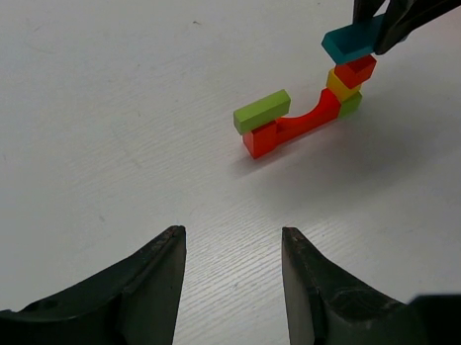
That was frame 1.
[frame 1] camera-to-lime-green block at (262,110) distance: 33 centimeters
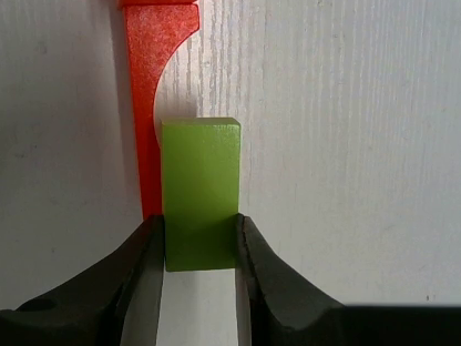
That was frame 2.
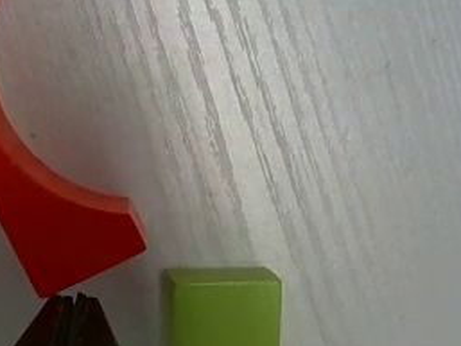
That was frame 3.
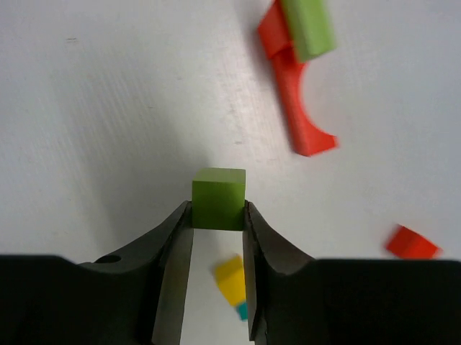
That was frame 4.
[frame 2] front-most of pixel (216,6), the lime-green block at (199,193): the lime-green block at (199,193)
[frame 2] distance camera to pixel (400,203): 21 centimeters
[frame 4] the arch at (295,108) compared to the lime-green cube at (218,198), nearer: the lime-green cube
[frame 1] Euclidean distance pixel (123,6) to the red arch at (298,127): 28 centimeters
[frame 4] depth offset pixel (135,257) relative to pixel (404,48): -14 centimeters
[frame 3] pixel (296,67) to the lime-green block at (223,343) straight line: 6 centimeters
